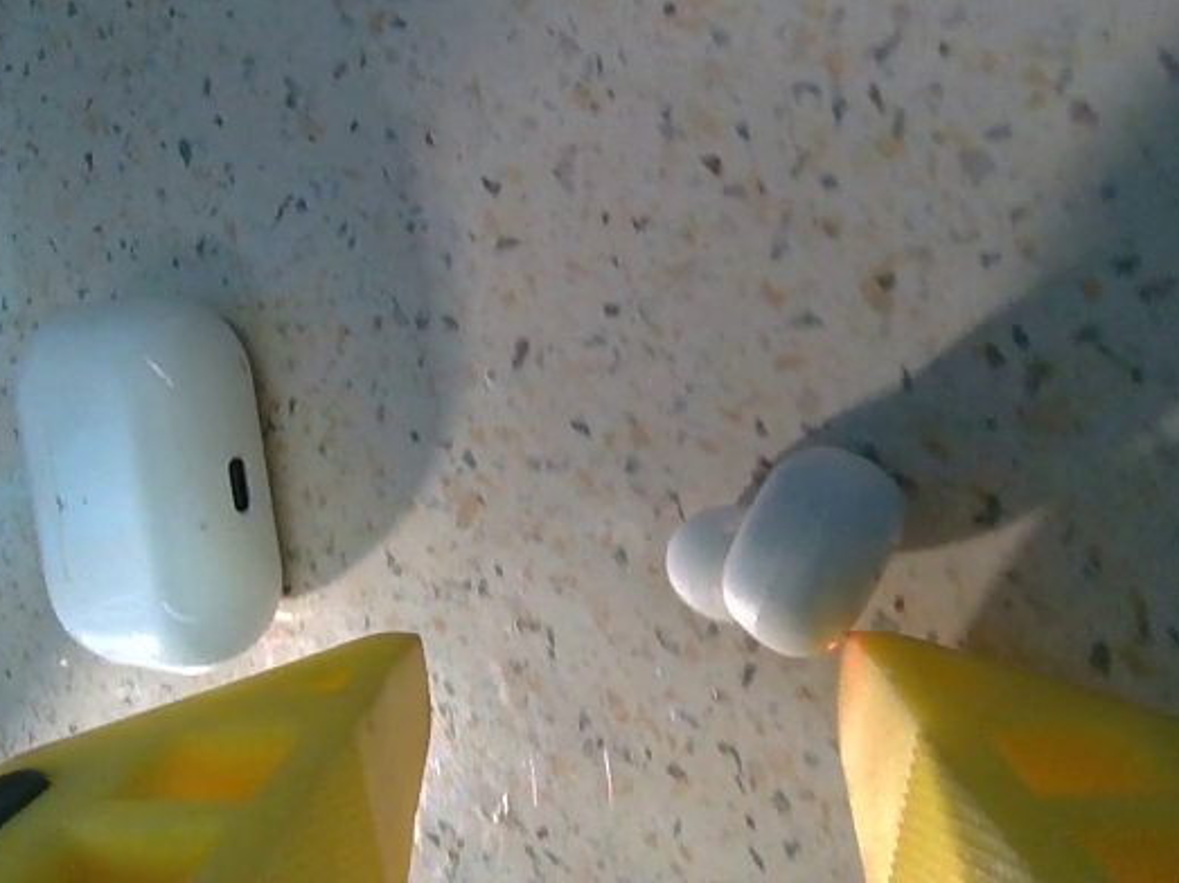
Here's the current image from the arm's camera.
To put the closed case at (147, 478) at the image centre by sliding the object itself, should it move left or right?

right

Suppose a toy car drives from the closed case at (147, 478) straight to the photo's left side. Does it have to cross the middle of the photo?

no

